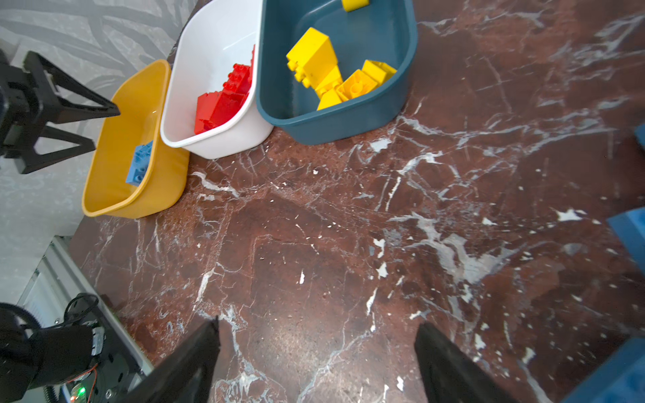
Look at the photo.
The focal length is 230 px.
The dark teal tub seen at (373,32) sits 13.0 inches from the gripper's fingertips.
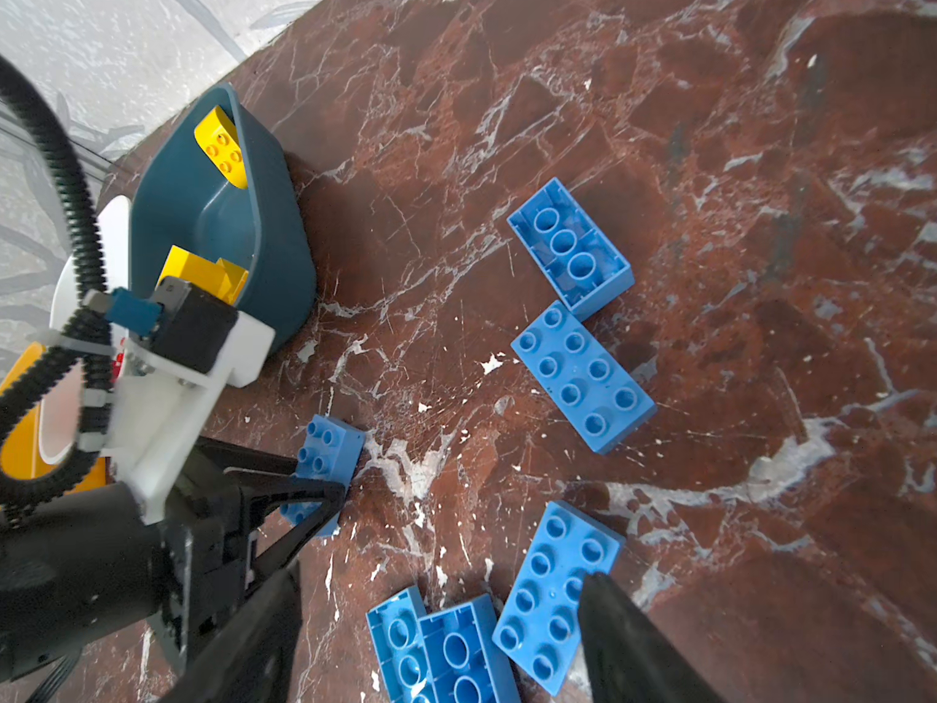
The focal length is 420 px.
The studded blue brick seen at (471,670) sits 4.9 inches from the gripper's fingertips.
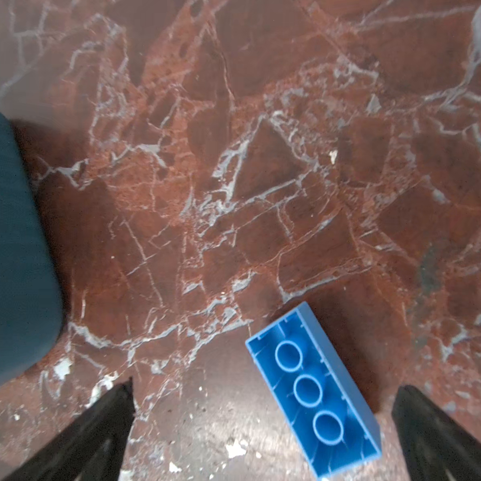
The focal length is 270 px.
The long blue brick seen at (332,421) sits 2.0 inches from the gripper's fingertips.
